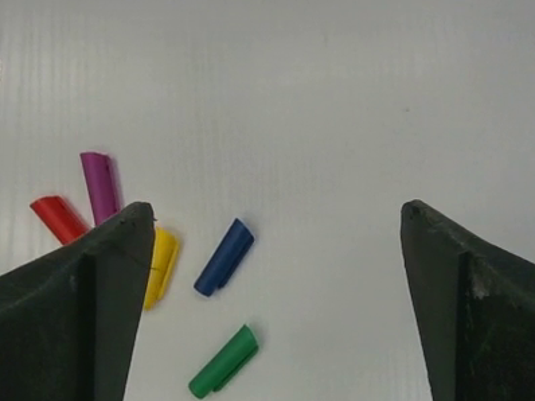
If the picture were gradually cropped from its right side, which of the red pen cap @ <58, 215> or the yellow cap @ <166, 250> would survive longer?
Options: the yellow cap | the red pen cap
the red pen cap
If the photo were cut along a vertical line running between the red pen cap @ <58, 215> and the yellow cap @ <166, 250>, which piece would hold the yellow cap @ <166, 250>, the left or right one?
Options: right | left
right
